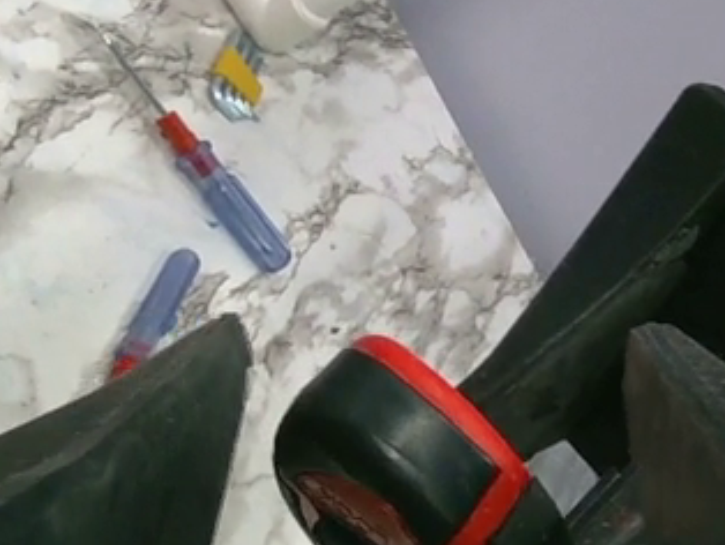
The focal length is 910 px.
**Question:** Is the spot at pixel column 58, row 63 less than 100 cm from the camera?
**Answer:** Yes

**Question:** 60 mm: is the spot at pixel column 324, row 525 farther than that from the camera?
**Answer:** Yes

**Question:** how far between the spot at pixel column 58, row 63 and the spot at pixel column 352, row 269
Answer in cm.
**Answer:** 21.0

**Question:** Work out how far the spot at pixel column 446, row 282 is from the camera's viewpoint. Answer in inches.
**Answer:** 25.6

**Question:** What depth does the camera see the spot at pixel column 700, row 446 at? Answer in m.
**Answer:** 0.098

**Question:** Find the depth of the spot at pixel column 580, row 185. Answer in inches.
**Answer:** 28.7

